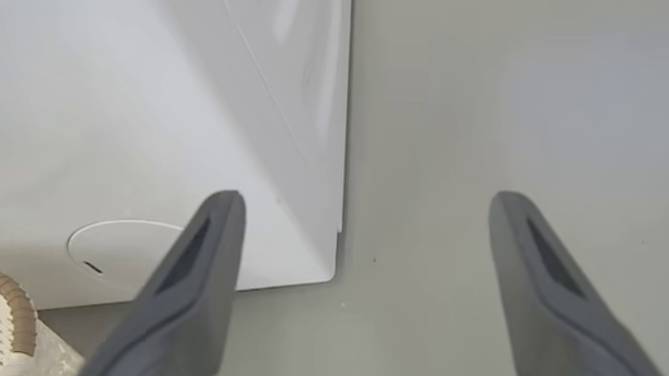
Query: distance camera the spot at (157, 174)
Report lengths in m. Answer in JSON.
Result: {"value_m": 0.336}
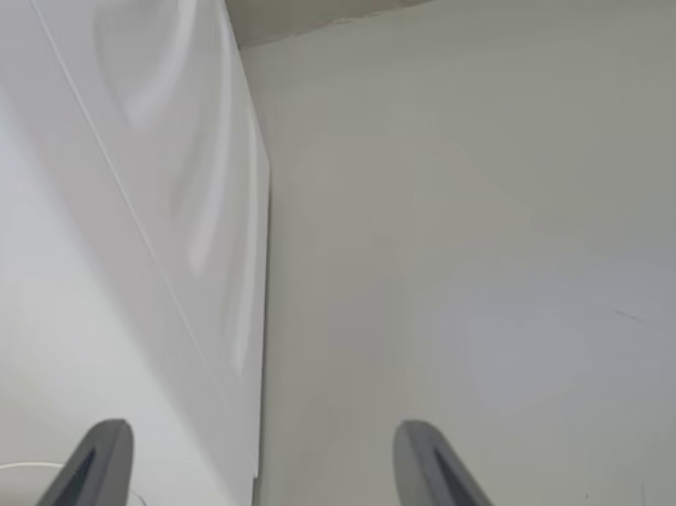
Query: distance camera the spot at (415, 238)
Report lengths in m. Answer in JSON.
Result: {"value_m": 0.602}
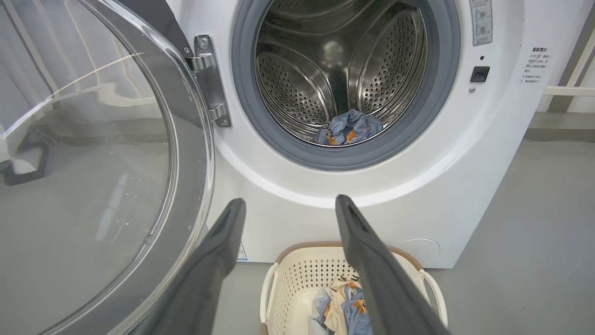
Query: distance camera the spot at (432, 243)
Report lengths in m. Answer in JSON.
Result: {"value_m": 0.498}
